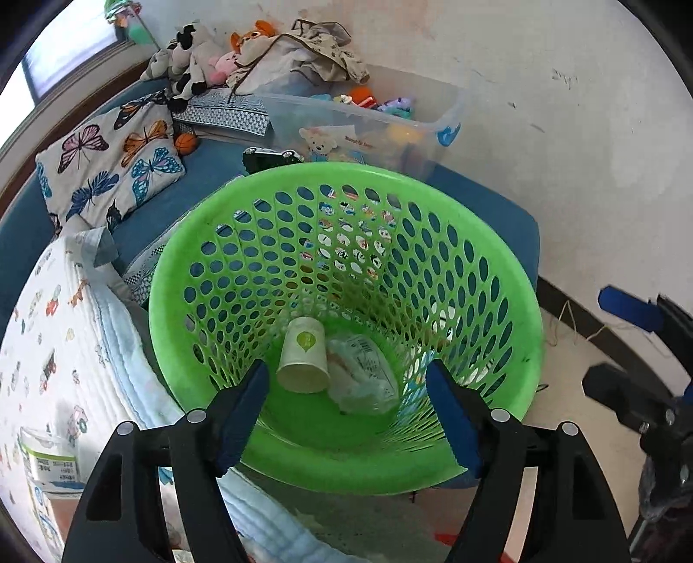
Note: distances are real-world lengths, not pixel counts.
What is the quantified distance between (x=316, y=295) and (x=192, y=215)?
0.21m

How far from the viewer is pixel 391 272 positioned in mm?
313

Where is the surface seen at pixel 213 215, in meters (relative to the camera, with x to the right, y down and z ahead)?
(-0.102, -0.061, 0.181)

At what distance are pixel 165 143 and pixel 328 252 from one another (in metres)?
0.88

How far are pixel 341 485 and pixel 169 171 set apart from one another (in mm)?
949

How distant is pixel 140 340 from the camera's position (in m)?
0.17

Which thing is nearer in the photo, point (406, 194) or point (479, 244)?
point (479, 244)

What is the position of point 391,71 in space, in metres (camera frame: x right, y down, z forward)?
(0.122, -0.592, 0.514)

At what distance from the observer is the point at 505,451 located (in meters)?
0.05

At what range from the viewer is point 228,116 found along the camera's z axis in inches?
25.36

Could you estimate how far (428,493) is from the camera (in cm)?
40.2

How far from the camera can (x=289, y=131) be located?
53.4 cm

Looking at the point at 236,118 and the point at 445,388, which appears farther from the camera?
the point at 236,118

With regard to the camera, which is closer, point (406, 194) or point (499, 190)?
point (406, 194)

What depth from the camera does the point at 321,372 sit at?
308mm

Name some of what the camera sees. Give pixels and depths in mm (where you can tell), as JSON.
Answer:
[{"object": "patterned quilt", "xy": [56, 347]}, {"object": "green perforated basket", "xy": [532, 347], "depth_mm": 139}, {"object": "crumpled clear wrapper", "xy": [366, 377]}, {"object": "white paper cup", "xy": [303, 360], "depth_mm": 300}]

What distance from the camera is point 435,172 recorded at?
0.66 m

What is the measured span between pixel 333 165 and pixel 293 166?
39 millimetres
